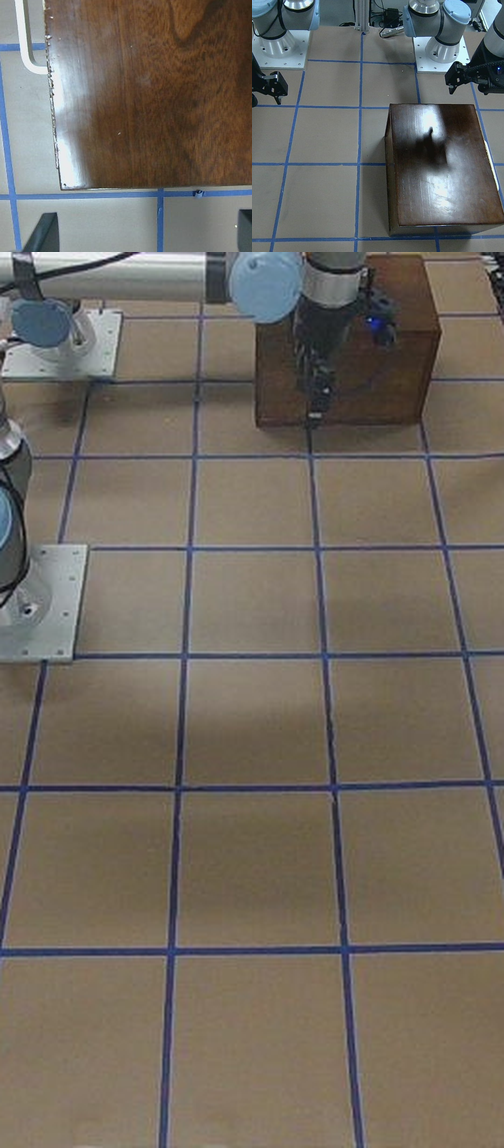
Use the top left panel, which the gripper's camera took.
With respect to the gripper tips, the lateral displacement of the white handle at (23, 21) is 11.2 centimetres to the left.
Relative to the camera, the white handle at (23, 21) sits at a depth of 28.8 centimetres.
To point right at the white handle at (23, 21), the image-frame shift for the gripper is up.
